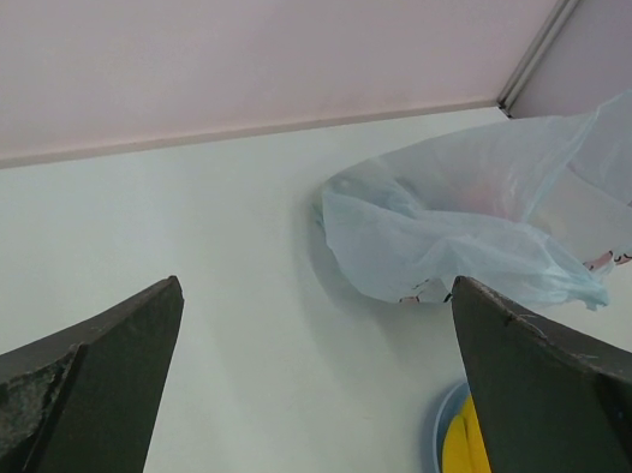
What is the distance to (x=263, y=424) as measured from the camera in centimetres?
45.9

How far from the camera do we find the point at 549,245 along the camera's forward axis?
39.7 centimetres

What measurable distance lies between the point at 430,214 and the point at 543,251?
0.164 metres

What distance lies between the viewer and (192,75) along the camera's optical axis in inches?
25.26

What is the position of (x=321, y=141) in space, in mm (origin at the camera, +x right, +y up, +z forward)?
(9, 156, 753)

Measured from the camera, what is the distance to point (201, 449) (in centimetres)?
43.3

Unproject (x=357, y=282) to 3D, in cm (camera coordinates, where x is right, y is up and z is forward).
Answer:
(4.7, -5.1, 53.5)

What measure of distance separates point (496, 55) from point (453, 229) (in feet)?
1.963

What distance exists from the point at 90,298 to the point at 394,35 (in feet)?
1.925

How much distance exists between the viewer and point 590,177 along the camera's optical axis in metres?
0.539

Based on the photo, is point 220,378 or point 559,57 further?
point 559,57

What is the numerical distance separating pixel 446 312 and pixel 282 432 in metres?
0.257

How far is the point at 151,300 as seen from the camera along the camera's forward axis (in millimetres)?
125

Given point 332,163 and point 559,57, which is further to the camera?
point 559,57

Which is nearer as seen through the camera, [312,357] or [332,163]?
[312,357]

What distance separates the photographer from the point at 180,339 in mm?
493

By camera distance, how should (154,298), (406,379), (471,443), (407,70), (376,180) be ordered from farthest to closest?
(407,70)
(376,180)
(406,379)
(471,443)
(154,298)

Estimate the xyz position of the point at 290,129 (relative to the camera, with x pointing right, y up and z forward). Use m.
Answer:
(-0.043, 0.181, 0.778)

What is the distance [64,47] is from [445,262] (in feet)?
1.616

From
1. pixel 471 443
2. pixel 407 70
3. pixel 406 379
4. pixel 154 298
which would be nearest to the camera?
pixel 154 298

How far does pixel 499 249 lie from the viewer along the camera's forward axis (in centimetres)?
39.7

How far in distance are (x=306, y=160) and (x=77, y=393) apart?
25.41 inches

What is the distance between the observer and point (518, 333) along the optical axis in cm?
10.2
